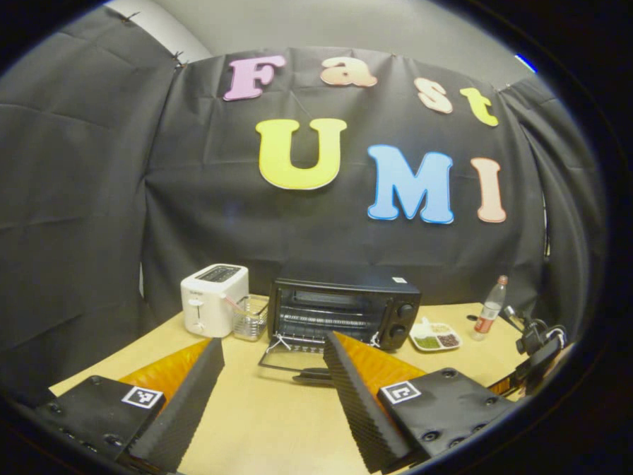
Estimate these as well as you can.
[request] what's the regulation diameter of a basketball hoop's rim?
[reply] A regulation basketball rim is 18 inches (about 45.7 cm) across on the inside.
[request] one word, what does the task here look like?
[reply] Cooking
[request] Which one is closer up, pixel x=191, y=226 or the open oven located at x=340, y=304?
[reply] the open oven located at x=340, y=304
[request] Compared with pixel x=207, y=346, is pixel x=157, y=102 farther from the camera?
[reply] yes
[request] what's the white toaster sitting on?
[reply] the light wood-colored table
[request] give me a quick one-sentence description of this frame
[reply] A two-jaw gripper with orange and black fingers faces a table with a white toaster, an open black toaster oven, a divided food tray and a bottle, in front of a black curtain with colorful letters.
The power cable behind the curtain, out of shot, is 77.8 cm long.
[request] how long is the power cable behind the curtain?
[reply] 77.8 cm
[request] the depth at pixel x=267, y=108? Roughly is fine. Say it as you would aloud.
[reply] seventy-eight centimetres
